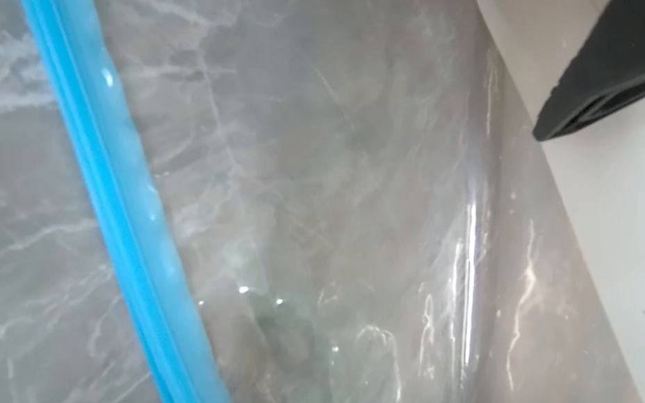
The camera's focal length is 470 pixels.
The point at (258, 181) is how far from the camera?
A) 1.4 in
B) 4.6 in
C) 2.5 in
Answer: B
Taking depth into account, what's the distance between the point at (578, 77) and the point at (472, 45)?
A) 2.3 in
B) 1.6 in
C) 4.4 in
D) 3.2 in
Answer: D
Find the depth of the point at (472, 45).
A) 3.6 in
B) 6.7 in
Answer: B
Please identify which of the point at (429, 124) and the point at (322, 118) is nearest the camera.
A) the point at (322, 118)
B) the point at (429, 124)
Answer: A
